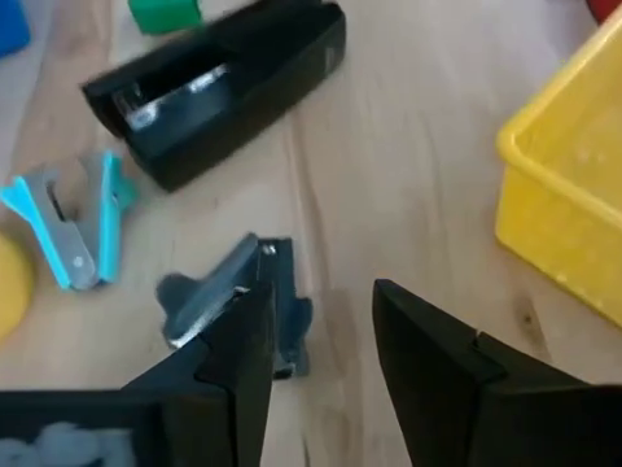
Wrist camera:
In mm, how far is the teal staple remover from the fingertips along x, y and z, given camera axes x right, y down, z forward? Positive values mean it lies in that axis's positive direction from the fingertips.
[-95, -15, 56]
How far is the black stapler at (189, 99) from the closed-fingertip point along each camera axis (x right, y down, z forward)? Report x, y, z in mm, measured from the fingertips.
[-54, -74, 68]
